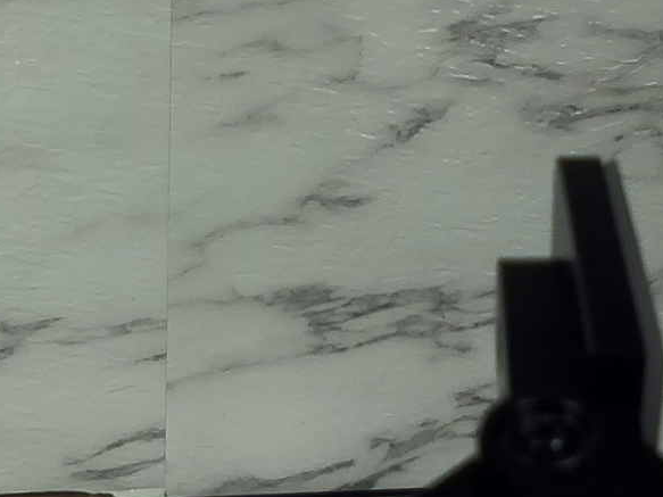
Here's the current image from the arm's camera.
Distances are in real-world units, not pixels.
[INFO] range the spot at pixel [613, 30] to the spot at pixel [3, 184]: 30.8 cm
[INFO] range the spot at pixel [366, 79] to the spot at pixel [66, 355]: 19.5 cm
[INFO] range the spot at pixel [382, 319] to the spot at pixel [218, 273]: 8.5 cm
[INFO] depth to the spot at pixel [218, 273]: 59.3 cm
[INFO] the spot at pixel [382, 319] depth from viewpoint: 60.9 cm
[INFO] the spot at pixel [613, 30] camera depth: 60.7 cm
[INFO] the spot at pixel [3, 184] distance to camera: 57.2 cm
